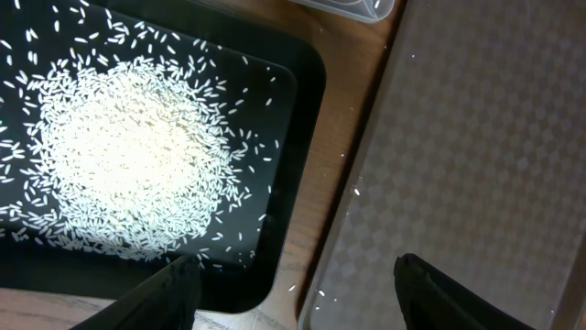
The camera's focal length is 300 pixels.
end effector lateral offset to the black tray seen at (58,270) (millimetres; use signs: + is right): -157
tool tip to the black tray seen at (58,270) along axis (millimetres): 74
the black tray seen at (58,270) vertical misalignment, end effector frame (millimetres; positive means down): 77
